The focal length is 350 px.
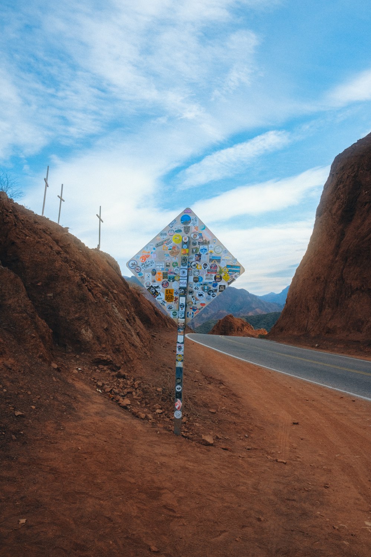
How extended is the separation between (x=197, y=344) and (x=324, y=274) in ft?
49.5

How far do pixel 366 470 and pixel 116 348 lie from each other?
520 cm

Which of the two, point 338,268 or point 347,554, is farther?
point 338,268

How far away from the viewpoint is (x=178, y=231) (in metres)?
5.66

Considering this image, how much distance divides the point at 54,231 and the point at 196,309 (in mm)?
6001

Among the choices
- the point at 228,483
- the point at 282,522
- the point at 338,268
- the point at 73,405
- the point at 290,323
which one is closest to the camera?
the point at 282,522

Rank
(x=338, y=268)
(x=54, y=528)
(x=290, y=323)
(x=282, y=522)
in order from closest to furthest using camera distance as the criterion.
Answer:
(x=54, y=528), (x=282, y=522), (x=338, y=268), (x=290, y=323)

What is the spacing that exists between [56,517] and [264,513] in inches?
76.4

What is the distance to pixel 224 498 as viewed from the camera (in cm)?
357

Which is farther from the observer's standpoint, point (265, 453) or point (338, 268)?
point (338, 268)

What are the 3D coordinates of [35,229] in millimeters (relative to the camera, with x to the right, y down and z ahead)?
(-3502, -1138, 8213)

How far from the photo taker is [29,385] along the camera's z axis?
4.78 meters

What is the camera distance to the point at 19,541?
2530mm

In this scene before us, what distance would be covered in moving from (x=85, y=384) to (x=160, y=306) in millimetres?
1833

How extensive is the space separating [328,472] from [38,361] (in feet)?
14.4

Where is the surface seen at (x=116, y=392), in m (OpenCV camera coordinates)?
(-1.21, 2.00, 6.15)

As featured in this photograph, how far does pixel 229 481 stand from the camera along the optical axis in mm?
3968

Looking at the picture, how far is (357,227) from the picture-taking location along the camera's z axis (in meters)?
26.2

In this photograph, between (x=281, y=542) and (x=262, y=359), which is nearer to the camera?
(x=281, y=542)

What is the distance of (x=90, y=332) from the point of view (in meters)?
7.53

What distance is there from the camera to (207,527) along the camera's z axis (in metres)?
3.07

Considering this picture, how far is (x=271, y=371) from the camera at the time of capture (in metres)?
11.3

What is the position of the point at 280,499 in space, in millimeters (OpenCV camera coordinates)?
(1018, 2351, 3751)
